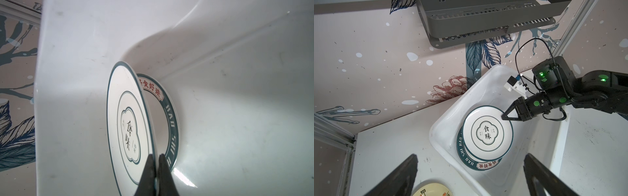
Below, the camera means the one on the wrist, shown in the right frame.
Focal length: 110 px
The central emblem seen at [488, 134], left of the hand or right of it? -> Right.
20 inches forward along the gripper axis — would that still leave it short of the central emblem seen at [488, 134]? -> No.
